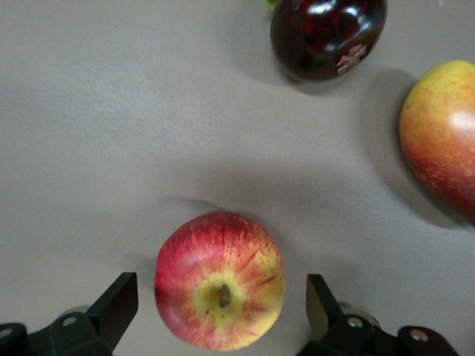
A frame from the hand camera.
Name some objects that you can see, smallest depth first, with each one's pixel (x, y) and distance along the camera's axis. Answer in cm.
1. red apple: [220, 279], 14.0 cm
2. red apple: [437, 121], 15.7 cm

